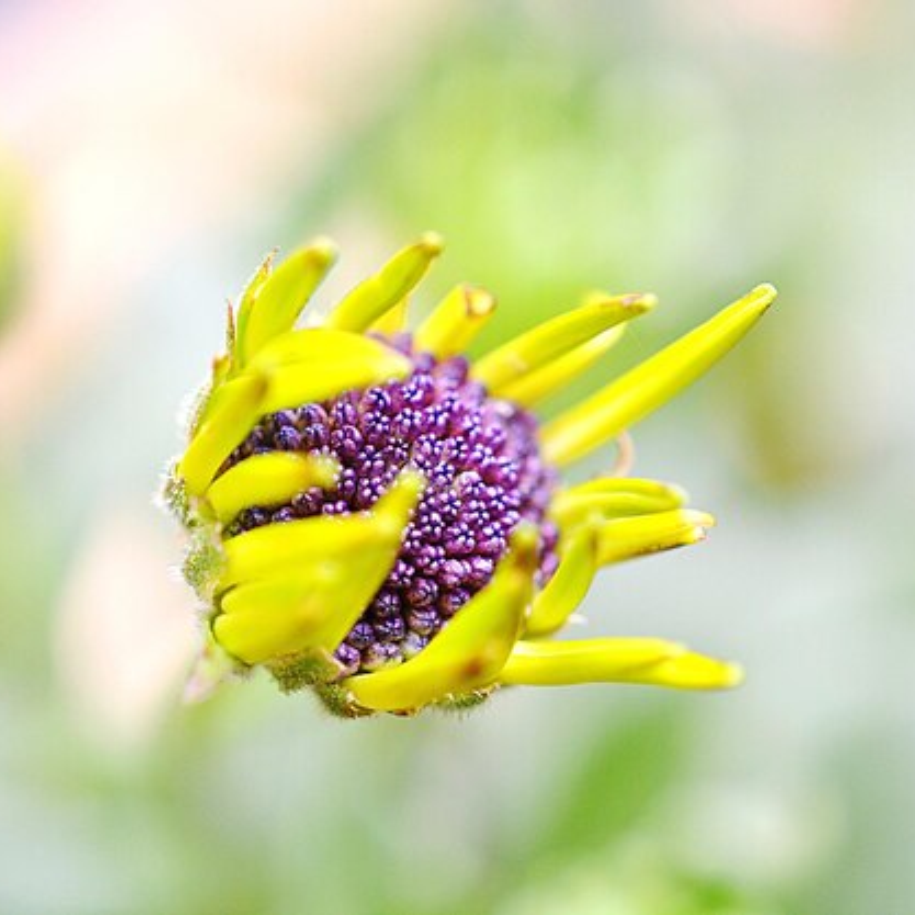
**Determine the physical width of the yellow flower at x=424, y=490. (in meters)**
around 0.02 meters

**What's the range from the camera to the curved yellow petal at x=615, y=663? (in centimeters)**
around 11 centimeters

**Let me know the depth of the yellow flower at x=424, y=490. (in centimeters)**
around 12 centimeters

